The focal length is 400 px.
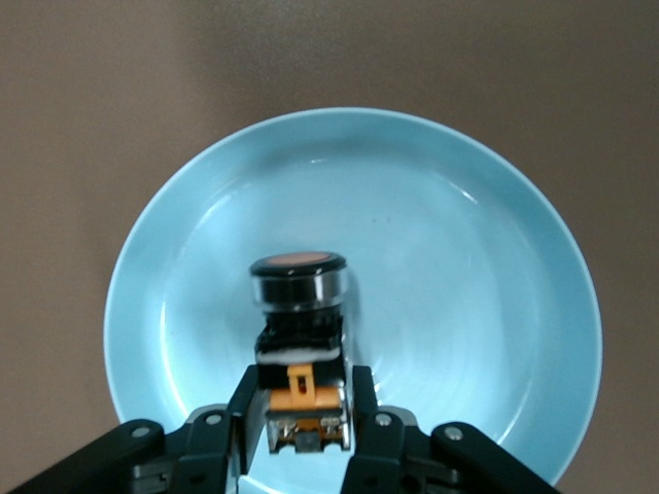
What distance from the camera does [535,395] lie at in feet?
0.52

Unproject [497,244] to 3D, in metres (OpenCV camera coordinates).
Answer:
(0.063, -0.003, 0.151)

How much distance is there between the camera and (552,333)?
0.15m

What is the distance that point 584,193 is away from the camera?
6.05 inches

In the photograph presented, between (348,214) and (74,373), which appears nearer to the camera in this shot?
(348,214)

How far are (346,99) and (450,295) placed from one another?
0.09 metres

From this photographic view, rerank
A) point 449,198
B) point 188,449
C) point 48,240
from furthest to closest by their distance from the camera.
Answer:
point 48,240
point 449,198
point 188,449

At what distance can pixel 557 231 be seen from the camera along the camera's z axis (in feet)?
0.46

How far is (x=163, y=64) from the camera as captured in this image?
0.15m

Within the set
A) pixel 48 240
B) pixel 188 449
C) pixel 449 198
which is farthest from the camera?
pixel 48 240

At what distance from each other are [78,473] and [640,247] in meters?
0.20

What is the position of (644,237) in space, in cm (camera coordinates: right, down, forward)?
(12.2, -0.6, 15.5)

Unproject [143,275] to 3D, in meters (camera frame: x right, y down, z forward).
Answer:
(-0.074, 0.009, 0.155)

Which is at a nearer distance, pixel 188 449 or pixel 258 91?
pixel 188 449

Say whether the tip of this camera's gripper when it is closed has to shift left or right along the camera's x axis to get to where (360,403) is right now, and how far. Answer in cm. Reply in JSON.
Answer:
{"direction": "right", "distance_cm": 2.0}

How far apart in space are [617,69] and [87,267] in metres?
0.23

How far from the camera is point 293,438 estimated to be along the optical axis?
0.14 m

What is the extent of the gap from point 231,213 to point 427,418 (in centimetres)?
11.6

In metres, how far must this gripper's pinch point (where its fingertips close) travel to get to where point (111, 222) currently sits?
0.11

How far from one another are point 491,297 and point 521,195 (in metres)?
0.04

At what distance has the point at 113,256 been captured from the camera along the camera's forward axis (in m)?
0.17

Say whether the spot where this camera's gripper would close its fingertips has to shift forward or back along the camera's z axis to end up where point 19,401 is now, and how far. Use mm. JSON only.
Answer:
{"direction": "forward", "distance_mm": 19}

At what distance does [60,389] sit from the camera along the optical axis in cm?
18.1

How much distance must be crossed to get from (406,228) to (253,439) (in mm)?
94

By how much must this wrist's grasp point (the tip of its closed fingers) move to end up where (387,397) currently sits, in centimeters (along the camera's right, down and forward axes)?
(3.3, -0.2, 0.1)

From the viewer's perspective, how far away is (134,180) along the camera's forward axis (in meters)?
0.16

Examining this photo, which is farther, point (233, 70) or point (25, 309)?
point (25, 309)
